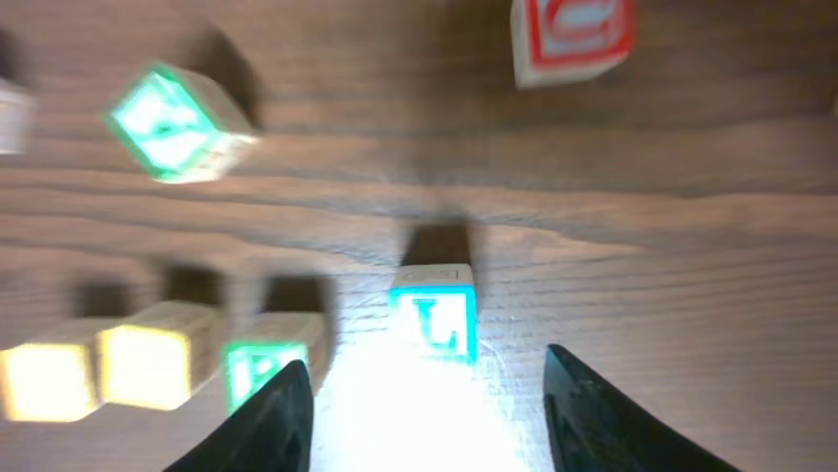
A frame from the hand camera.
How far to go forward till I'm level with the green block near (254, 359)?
0.05m
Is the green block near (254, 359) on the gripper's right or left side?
left
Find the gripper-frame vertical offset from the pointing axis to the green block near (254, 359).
0.04m down
